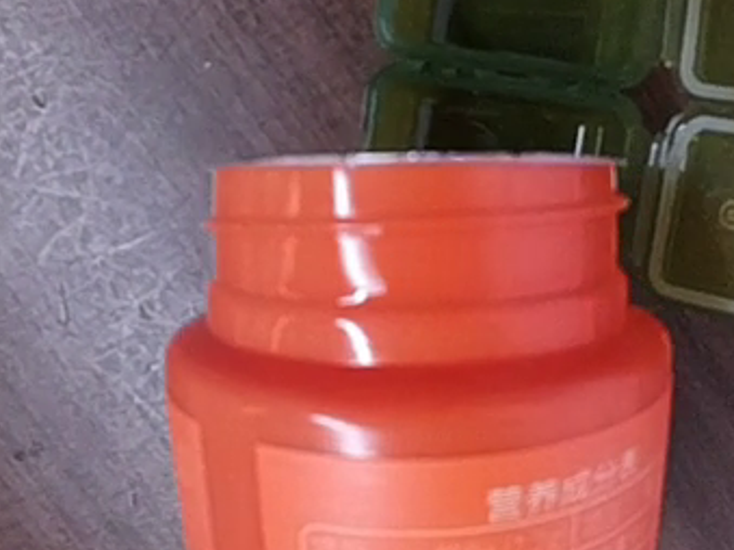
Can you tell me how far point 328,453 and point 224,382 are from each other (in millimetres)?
12

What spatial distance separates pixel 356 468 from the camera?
5.8 cm

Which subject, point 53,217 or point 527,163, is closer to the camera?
point 527,163

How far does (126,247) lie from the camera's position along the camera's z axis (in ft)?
0.420

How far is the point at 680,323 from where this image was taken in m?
0.129

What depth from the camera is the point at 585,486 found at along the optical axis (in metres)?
0.060

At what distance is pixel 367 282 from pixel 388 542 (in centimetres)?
2.2

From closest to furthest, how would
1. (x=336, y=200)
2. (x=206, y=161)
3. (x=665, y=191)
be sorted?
1. (x=336, y=200)
2. (x=665, y=191)
3. (x=206, y=161)

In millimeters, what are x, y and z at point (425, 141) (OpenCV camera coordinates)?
(9, -21, 114)

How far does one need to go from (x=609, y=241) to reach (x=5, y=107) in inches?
4.30

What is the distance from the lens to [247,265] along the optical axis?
6.6cm

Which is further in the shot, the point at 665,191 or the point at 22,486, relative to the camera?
the point at 22,486

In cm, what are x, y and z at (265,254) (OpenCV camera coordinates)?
(-0.9, -0.2, 6.4)

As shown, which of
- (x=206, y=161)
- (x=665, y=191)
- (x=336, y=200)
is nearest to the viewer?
(x=336, y=200)

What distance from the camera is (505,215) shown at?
0.060 m

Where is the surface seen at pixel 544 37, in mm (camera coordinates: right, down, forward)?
(28, -37, 108)

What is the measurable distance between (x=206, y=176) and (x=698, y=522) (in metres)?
0.120

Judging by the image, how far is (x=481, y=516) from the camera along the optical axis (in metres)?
0.058

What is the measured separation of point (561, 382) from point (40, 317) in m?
0.106

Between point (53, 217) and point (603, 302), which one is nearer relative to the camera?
point (603, 302)

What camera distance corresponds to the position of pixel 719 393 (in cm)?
13.2

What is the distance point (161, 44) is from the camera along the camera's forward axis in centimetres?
11.9
